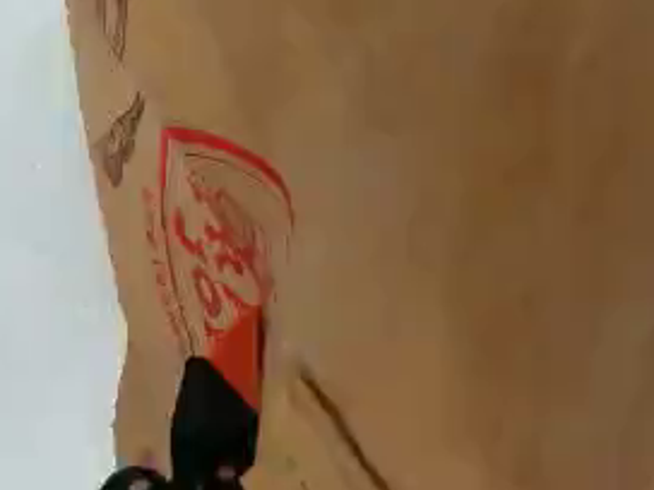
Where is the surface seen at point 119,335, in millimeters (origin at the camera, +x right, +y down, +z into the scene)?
(-177, 77, 474)

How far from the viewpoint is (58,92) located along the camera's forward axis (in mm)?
386

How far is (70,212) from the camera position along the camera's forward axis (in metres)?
0.424

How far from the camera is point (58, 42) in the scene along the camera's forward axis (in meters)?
0.373

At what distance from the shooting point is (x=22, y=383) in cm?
47.8

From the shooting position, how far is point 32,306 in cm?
45.0

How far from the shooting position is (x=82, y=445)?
0.520 m

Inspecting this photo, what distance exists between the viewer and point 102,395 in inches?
19.62

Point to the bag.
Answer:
(534,82)

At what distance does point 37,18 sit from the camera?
0.364 m

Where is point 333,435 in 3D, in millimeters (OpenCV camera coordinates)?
(1, 20, 61)
